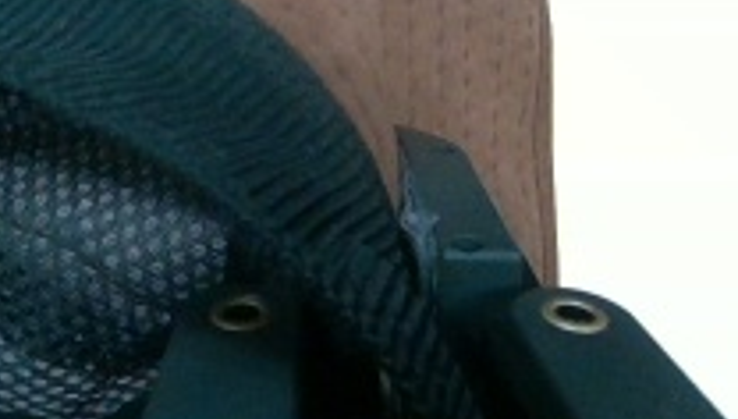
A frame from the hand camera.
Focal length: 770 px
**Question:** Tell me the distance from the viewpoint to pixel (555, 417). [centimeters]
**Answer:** ~6.5 cm.

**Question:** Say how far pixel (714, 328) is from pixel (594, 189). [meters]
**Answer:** ~0.054 m.

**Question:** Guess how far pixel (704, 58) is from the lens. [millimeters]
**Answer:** ~303 mm.

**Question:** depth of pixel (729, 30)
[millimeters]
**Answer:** ~312 mm.

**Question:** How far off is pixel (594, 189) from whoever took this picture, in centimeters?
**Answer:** ~26.3 cm.

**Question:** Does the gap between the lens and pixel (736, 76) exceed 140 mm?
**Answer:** Yes.

